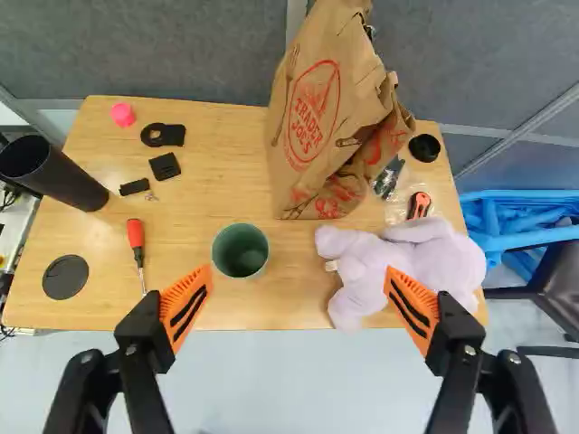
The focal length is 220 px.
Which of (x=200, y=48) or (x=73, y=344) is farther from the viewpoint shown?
(x=73, y=344)

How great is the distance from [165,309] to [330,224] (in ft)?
1.475

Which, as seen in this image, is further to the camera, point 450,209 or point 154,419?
point 450,209

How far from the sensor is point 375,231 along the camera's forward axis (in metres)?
0.550

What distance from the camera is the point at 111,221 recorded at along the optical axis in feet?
1.622

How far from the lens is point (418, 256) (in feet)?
1.264

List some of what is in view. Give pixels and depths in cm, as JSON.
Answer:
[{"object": "bag", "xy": [317, 127], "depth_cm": 41.5}, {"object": "plush", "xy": [444, 261], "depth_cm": 35.5}]

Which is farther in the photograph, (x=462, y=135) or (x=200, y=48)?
(x=462, y=135)

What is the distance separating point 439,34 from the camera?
0.494 meters

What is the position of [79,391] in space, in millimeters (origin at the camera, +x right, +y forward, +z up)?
(-91, 85, -68)

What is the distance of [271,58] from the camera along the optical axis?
0.550 meters

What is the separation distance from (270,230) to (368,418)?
1.077 meters

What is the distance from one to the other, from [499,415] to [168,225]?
1.887 feet

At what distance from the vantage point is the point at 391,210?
0.574 meters

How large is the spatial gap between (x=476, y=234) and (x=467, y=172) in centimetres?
30.5

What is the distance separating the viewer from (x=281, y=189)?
0.509 meters

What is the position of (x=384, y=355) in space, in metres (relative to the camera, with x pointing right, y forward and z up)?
(0.443, 1.092, -0.658)

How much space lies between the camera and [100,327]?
0.424 metres
